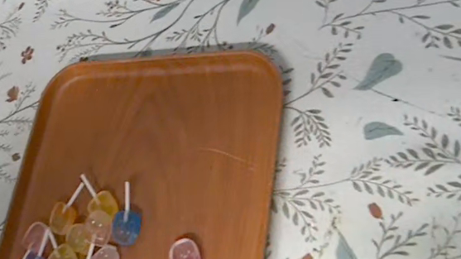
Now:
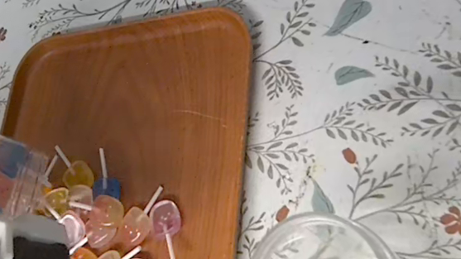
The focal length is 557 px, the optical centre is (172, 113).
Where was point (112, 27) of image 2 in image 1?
[142, 59]
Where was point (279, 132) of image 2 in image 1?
[305, 180]
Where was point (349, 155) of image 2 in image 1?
[375, 210]
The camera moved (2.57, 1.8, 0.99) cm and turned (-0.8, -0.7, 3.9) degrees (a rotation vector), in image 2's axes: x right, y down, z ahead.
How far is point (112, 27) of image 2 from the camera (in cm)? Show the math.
Match in image 1: (142, 59)
Lens distortion: small, but non-square pixels can throw off triangulation
Depth ≈ 43.5 cm
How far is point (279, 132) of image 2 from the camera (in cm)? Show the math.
Match in image 1: (305, 180)
Lens distortion: small, but non-square pixels can throw off triangulation
Depth ≈ 34.4 cm
